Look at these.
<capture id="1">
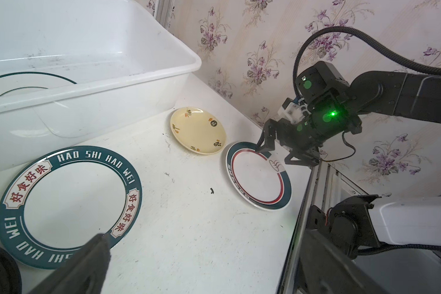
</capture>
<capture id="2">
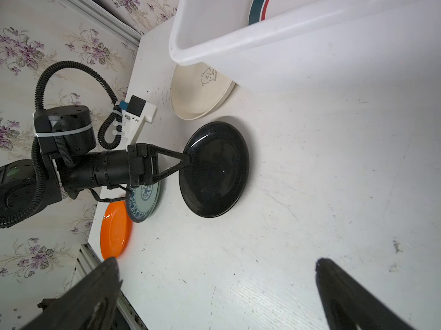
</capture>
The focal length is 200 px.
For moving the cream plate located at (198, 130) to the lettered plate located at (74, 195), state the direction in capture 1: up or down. down
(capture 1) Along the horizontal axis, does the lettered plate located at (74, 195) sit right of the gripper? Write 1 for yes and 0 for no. 0
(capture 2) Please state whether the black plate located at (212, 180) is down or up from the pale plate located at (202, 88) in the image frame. down
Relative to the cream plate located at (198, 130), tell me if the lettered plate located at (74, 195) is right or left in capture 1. left
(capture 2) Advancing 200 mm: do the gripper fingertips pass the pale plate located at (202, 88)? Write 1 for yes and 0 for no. 0
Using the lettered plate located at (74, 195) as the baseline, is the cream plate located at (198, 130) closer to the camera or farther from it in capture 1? farther
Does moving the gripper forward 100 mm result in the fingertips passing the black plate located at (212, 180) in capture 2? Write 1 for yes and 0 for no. 0
